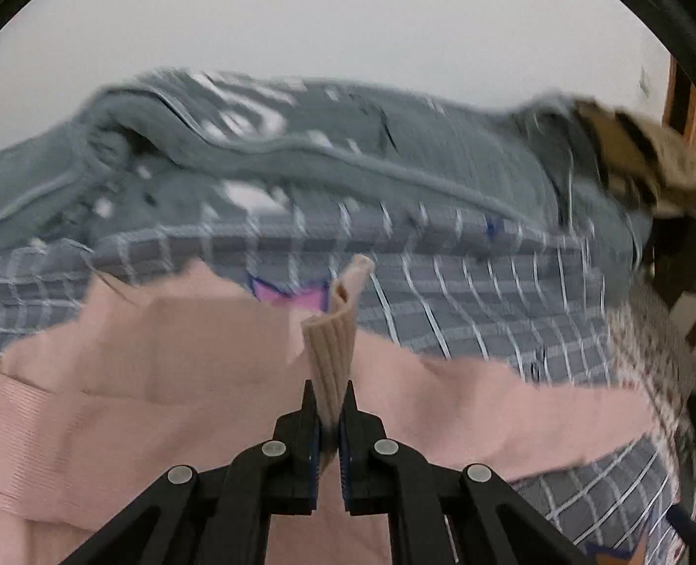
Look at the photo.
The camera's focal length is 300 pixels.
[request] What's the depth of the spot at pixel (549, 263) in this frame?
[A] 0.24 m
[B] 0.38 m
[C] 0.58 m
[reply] [B] 0.38 m
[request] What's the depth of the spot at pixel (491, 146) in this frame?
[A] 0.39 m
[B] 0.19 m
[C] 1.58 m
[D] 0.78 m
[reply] [A] 0.39 m
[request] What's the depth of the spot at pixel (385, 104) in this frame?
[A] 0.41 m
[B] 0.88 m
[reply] [A] 0.41 m
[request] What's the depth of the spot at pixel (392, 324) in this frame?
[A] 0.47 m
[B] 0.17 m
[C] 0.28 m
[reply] [C] 0.28 m
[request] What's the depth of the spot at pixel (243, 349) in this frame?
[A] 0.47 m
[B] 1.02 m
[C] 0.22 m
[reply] [C] 0.22 m
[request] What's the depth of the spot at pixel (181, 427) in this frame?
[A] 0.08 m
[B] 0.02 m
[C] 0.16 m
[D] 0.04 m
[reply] [C] 0.16 m
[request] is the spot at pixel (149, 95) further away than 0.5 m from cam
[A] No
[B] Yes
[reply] [A] No
